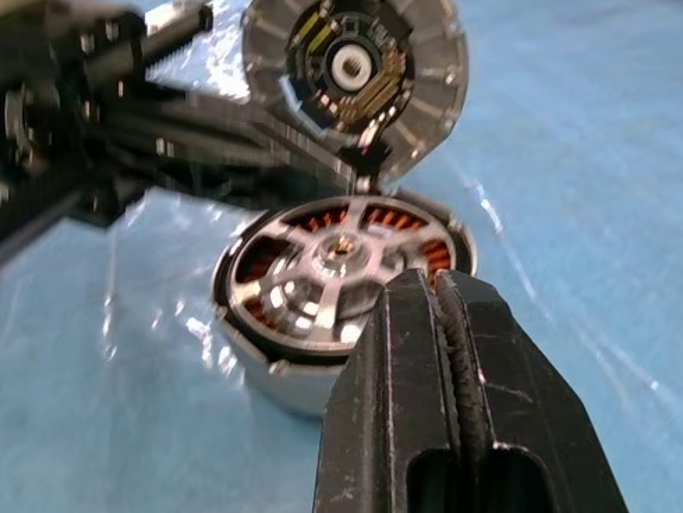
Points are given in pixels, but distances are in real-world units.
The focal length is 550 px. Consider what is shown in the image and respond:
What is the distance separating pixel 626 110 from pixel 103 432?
292 mm

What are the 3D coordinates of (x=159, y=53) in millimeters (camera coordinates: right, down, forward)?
(-55, -62, 168)

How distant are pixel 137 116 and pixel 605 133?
9.23 inches

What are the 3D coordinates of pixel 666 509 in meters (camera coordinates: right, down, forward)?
(0.089, 0.069, 0.148)

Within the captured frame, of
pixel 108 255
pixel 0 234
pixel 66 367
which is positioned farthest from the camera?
pixel 108 255

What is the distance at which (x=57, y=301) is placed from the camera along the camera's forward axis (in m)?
0.249

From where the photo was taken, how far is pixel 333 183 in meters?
0.146

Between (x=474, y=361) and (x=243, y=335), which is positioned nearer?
(x=474, y=361)

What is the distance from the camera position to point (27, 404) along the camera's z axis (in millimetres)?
210

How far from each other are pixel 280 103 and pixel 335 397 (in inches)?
6.50

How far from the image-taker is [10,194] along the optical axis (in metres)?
0.137

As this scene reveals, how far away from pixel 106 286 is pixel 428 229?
5.86 inches

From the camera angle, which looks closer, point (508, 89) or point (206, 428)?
point (206, 428)

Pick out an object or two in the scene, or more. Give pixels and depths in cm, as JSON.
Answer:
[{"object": "housing", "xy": [333, 283], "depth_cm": 17.9}]

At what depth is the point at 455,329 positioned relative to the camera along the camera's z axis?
7.7 centimetres

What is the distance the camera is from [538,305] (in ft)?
0.672

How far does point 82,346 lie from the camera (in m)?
0.226

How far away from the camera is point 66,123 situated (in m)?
0.144
